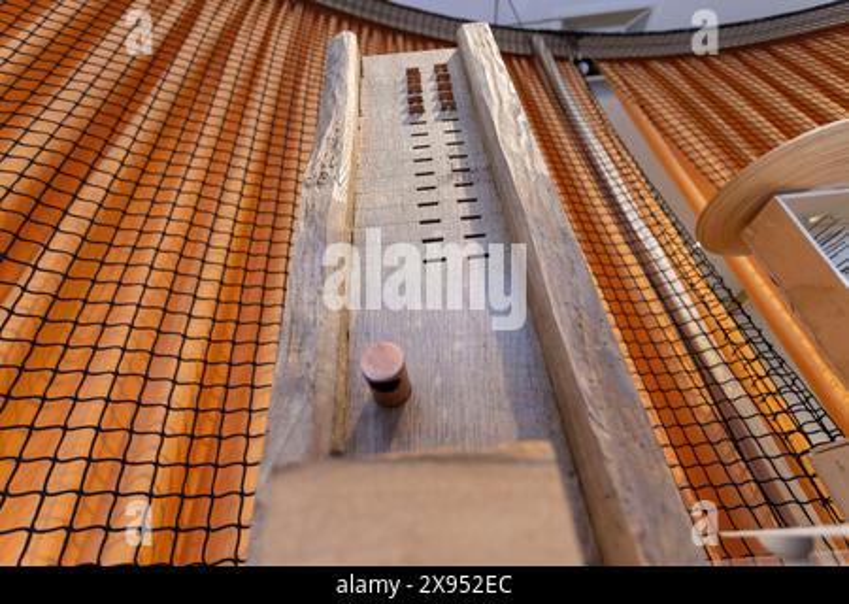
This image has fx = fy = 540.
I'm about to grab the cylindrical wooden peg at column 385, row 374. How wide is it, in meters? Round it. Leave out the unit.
0.04
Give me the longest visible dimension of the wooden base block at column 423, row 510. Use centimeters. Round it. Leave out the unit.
22
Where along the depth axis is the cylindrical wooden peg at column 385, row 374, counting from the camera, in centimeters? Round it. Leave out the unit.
50
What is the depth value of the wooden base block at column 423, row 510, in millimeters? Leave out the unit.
400
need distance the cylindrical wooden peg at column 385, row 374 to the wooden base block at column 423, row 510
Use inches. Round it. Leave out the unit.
5
